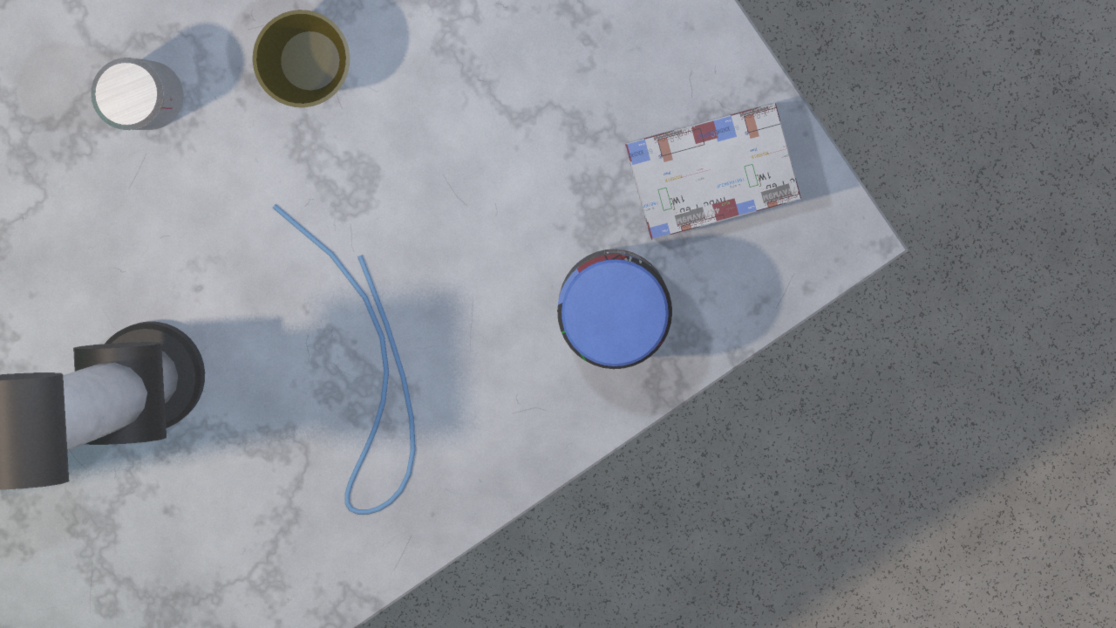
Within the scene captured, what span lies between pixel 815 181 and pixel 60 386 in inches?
27.90

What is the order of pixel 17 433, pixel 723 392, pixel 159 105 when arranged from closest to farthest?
pixel 17 433 → pixel 159 105 → pixel 723 392

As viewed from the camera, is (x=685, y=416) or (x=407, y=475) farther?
(x=685, y=416)

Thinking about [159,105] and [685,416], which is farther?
[685,416]

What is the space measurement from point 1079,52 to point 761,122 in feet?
3.46

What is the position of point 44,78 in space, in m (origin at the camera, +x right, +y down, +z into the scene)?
(-0.396, -0.181, 2.621)

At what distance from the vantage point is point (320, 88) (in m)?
2.61

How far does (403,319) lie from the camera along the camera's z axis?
8.625 feet

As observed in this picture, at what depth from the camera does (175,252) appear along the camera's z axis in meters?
2.63

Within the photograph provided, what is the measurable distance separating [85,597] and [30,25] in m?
0.45

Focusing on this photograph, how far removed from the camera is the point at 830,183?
8.596ft

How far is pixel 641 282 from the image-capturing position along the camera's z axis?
8.169ft

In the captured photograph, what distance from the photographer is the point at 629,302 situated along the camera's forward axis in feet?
8.17

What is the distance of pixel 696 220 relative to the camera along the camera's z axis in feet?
8.38

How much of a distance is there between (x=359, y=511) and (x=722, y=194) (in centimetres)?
37.7

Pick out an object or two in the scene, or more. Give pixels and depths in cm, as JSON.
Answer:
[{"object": "cup", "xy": [301, 58], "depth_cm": 261.4}]

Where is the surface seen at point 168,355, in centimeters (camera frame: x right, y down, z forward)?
(-29.7, 3.2, 259.7)

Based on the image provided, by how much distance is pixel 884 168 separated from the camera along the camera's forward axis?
3529mm
